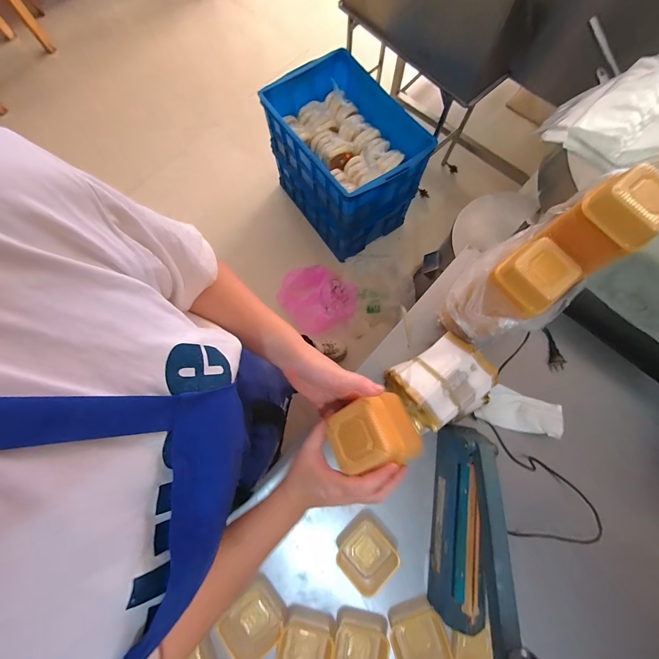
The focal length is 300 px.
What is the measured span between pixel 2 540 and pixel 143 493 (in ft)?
0.215

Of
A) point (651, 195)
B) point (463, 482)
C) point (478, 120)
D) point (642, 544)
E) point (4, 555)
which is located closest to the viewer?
point (4, 555)

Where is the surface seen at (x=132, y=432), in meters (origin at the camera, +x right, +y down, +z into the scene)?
(-0.121, 0.063, 0.184)

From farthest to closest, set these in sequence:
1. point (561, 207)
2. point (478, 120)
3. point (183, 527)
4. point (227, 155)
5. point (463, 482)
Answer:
1. point (478, 120)
2. point (227, 155)
3. point (463, 482)
4. point (561, 207)
5. point (183, 527)

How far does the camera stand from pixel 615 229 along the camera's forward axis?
14.38 inches

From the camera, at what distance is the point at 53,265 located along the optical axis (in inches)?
6.29

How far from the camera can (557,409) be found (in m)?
0.575

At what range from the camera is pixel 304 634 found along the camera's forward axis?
0.519 meters

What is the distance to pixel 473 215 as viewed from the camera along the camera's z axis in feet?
3.410

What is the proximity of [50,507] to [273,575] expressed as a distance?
0.502 metres

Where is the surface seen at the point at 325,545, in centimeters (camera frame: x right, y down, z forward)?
(-0.7, 39.7, 54.9)

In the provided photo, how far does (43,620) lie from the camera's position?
15.5 cm

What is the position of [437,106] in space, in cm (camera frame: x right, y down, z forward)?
(65.3, -134.8, 181.1)

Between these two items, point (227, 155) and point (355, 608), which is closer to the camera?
point (355, 608)

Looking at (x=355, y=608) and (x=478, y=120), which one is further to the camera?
(x=478, y=120)

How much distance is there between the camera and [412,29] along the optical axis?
1330mm

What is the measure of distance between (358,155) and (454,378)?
1078mm

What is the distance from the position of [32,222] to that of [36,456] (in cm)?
11.8

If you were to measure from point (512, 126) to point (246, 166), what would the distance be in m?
1.667

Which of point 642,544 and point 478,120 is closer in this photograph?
point 642,544

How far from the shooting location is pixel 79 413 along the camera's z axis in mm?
161

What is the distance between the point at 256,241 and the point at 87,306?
1.758 metres

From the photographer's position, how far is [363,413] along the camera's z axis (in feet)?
1.162
